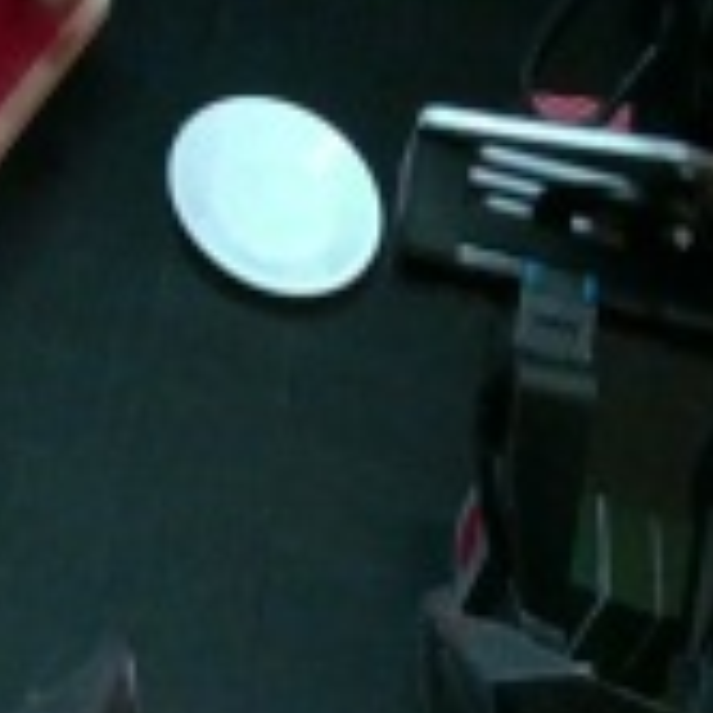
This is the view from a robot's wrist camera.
Find the depth of the spot at pixel <253, 677>. Give it in m.
0.353
Where along the depth axis is the spot at pixel <144, 105>, counting from the camera? Give it in m.
0.489
distance from camera to the spot at pixel <253, 600>? Give it in m.
0.369
How much distance separates the camera from the spot at pixel <163, 266>? Give it in m.
0.441
Which one is more in the foreground, the spot at pixel <48, 632> or the spot at pixel <465, 16>?
spot at pixel <48, 632>
